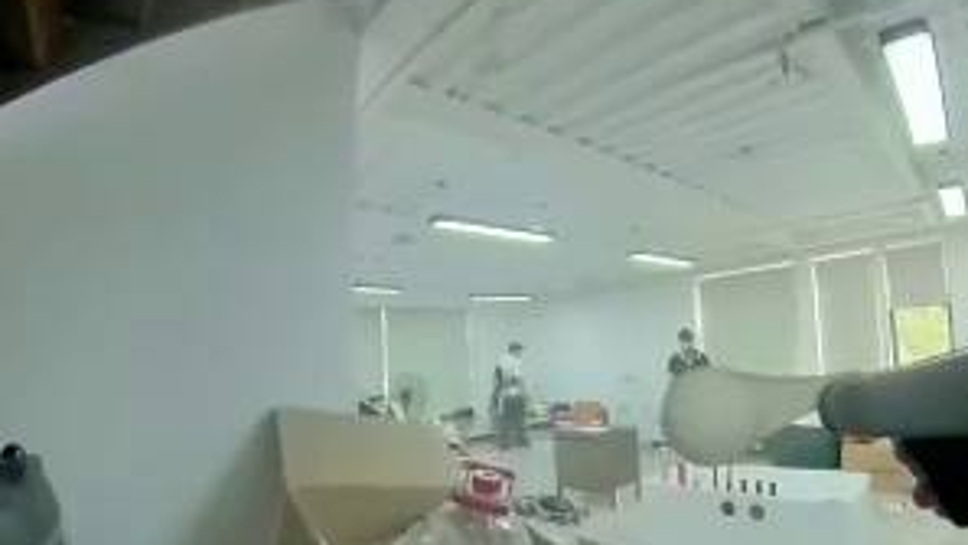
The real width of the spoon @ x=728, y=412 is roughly 0.040 metres.
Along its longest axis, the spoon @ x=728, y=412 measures 0.060 metres.
